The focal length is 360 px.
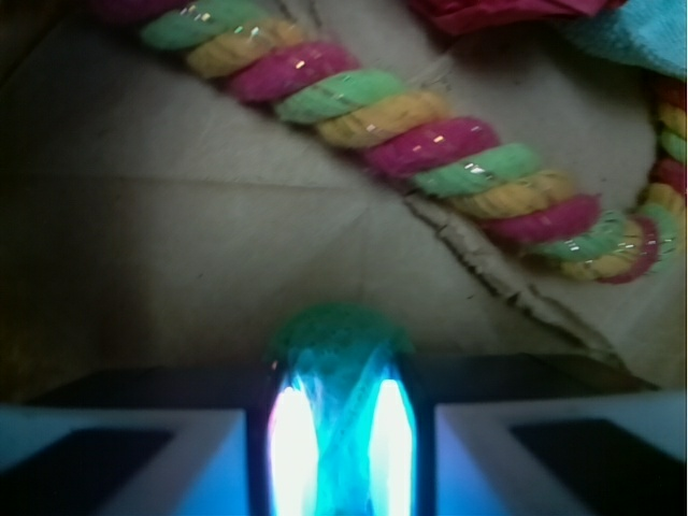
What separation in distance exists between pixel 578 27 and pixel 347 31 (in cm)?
6.2

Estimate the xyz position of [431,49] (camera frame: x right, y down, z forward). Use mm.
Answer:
(29, -58, 94)

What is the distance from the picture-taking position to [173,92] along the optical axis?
85 millimetres

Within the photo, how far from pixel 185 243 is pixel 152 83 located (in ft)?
0.132

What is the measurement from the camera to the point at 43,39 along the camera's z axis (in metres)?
0.078

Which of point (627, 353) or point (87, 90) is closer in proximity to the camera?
point (87, 90)

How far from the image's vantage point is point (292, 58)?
0.071 meters

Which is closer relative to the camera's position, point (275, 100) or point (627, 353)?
point (275, 100)

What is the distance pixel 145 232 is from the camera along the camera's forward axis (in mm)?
87

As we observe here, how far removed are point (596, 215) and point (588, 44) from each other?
1.94 inches

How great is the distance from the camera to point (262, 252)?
0.294ft

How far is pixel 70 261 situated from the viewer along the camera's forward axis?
8.6cm

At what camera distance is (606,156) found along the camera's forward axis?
4.20 inches

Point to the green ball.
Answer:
(342,331)

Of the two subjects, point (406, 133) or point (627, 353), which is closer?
point (406, 133)

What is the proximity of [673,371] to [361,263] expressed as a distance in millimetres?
103

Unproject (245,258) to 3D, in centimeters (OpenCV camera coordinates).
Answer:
(-2.1, -0.1, 9.0)

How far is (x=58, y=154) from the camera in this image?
0.274 ft
